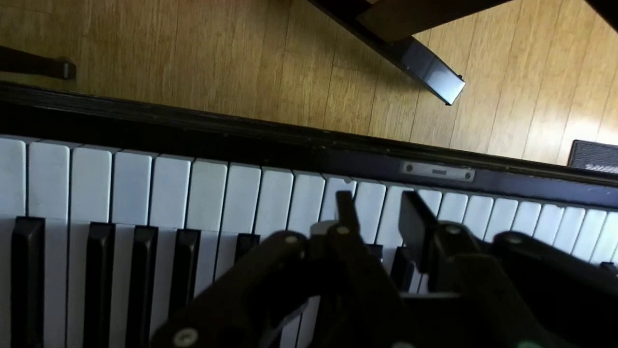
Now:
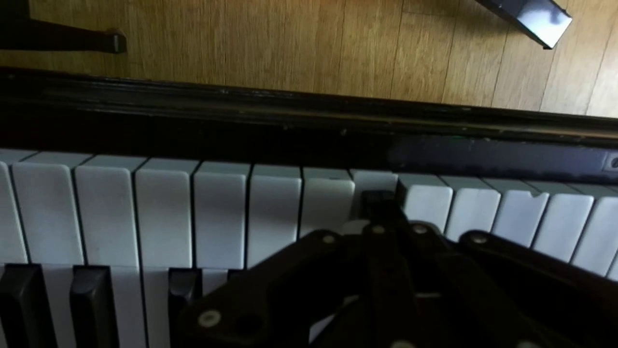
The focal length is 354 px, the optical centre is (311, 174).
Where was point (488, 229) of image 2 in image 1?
[320, 204]
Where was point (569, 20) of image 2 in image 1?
[463, 84]
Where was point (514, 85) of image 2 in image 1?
[426, 134]
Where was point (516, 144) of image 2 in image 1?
[343, 151]
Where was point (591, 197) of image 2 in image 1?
[384, 185]
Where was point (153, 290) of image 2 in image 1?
[76, 238]
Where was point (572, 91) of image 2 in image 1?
[473, 141]
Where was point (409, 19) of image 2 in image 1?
[339, 72]
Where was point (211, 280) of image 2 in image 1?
[122, 232]
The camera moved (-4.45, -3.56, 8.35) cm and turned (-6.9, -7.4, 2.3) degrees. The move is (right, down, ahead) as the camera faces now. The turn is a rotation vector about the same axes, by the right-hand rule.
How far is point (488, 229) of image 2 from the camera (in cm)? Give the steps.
In image 1: (320, 204)
Lens distortion: small
Without the rotation = (320, 204) rotated by (6.9, 7.4, -2.3) degrees = (366, 160)
Shift in x = 366 - 488 = -122 px
Pixels from centre = 366 - 311 = 55 px
Depth = (focal length * move right - pixels from centre * move ahead) / shift = (354 * (-4.45) - 55 * 8.35) / (-122) = (-1575.3 - 459.25) / (-122) = -2034.55 / (-122) = 16.7 cm
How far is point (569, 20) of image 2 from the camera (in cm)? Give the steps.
In image 1: (463, 84)
Lens distortion: small
Without the rotation = (463, 84) rotated by (6.9, 7.4, -2.3) degrees = (524, 21)
Shift in x = 524 - 569 = -45 px
Pixels from centre = 524 - 311 = 213 px
Depth = (focal length * move right - pixels from centre * move ahead) / shift = (354 * (-4.45) - 213 * 8.35) / (-45) = (-1575.3 - 1778.55) / (-45) = -3353.85 / (-45) = 74.5 cm
